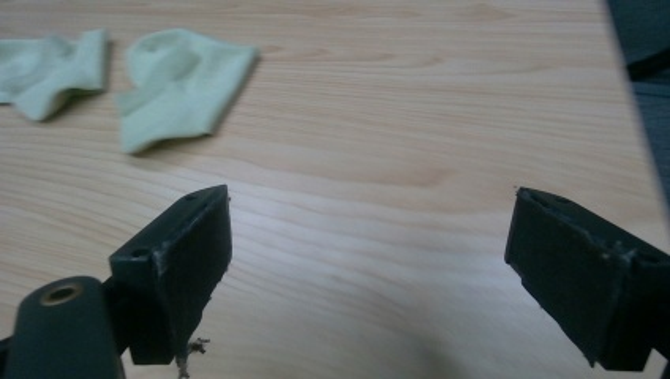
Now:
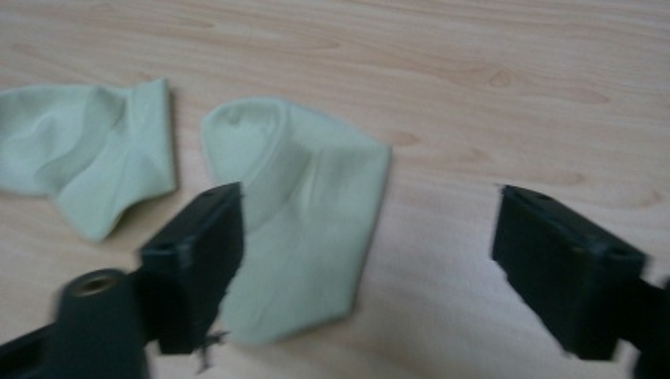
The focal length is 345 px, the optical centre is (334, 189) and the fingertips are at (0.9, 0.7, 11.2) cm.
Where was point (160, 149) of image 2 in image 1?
[94, 66]
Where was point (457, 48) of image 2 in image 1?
out of view
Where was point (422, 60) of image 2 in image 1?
[295, 7]
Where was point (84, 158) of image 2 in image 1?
[38, 76]
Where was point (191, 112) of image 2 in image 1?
[124, 51]
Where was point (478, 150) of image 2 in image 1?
[322, 49]
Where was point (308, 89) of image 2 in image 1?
[209, 28]
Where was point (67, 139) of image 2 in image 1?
[27, 70]
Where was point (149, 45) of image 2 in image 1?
[99, 19]
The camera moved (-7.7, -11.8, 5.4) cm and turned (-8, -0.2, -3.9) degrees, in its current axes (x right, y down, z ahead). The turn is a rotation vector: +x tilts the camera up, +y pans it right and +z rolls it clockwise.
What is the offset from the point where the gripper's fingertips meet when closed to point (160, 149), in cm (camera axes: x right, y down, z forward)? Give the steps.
Same point in image 1: (94, 66)
Lens distortion: small
Corrected for the turn = (94, 66) rotated by (8, 0.2, 3.9) degrees = (91, -9)
Disparity in y = -9 − 149 = -158 px
Pixels from centre = -9 − 189 = -198 px
Depth = (focal length × move down − pixels from centre × move ahead) ÷ disparity = (345 × (-11.8) − (-198) × 5.4) ÷ (-158) = (-4071 − (-1069.2)) ÷ (-158) = -3001.8 ÷ (-158) = 19.0 cm
Right of the camera = (x − centre x) × depth ÷ focal length = (160 − 334) × 19.0 ÷ 345 = -9.6 cm
Down from the camera = (y − centre y) × depth ÷ focal length = (149 − 189) × 19.0 ÷ 345 = -2.2 cm
Offset = (right, down, depth) − fingertips = (-9.6, -2.2, 19.0) − (0.9, 0.7, 11.2) = (-10.5, -2.9, 7.8) cm
Would closing now pinch that exact spot? no
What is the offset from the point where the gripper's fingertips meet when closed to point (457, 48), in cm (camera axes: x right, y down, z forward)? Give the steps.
Same point in image 1: out of view, so can't triangulate
Depth ≈ 22.1 cm
Right of the camera = (x − centre x) × depth ÷ focal length = (457 − 334) × 22.1 ÷ 345 = 7.9 cm
Down from the camera = (y − centre y) × depth ÷ focal length = (48 − 189) × 22.1 ÷ 345 = -9.0 cm
Offset = (right, down, depth) − fingertips = (7.9, -9.0, 22.1) − (0.9, 0.7, 11.2) = (7.0, -9.7, 10.9) cm
Would closing now pinch that exact spot? no
